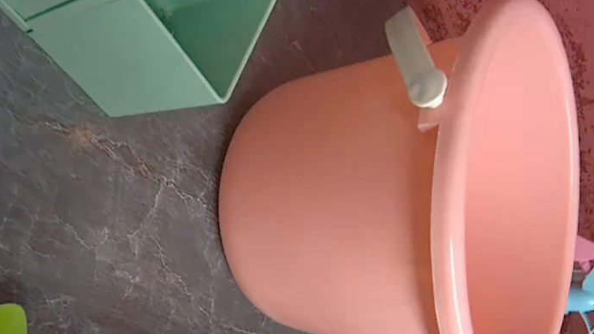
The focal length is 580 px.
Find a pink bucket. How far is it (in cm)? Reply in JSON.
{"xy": [400, 217], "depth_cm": 28.0}
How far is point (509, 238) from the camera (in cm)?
42.2
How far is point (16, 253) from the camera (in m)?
0.295
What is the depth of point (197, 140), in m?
0.382
